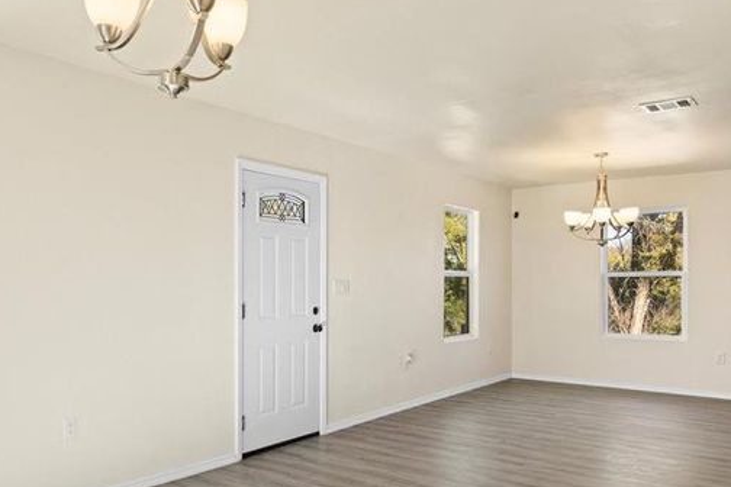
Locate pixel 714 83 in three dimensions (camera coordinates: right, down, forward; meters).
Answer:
(2.05, -0.95, 4.32)

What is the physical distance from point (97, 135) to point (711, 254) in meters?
6.66

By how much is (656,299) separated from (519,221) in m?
1.83

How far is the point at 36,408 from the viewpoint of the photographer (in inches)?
128

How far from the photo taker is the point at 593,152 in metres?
6.46

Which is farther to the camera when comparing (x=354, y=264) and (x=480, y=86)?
(x=354, y=264)

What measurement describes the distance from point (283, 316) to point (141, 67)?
2175 millimetres

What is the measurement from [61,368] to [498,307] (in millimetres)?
6099

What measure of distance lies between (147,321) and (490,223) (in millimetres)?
5332

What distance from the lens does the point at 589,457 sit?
4.95m

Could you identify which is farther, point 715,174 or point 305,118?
point 715,174

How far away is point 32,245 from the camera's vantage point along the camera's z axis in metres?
3.28

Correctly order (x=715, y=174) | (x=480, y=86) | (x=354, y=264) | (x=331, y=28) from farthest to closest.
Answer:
(x=715, y=174) > (x=354, y=264) > (x=480, y=86) > (x=331, y=28)

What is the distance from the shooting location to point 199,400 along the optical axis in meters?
4.26

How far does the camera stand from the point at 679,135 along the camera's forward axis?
5777 millimetres

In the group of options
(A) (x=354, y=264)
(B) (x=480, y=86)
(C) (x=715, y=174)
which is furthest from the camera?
(C) (x=715, y=174)

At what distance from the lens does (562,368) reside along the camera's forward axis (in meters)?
8.49

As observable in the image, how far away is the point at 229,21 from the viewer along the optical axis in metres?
1.96

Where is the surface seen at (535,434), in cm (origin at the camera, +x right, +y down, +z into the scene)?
(140, 161, 566)

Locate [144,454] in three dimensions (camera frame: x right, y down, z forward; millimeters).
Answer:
(-1371, 1306, 3831)

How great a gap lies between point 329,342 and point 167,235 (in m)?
1.95

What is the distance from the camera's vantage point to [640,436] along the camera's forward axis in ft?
18.5

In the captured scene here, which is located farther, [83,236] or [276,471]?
[276,471]
